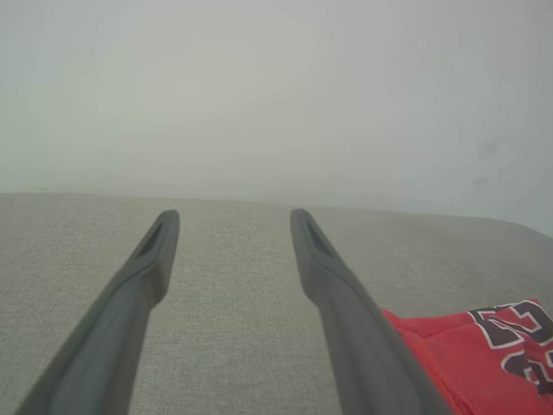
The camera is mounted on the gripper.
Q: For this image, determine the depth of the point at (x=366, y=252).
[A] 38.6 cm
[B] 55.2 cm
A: A
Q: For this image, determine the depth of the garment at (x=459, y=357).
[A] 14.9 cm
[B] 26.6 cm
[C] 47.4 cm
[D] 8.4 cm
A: B
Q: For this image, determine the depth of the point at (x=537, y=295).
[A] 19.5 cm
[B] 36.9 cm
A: B
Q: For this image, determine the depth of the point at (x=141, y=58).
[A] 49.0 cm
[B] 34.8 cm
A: A
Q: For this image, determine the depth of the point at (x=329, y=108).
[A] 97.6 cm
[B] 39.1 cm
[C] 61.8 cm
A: C
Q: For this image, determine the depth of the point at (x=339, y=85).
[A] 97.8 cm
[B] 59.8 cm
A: B
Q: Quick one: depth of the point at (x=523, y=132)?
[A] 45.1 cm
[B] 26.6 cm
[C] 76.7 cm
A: C
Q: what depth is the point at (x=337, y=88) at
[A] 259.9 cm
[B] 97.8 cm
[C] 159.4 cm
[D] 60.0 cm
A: D
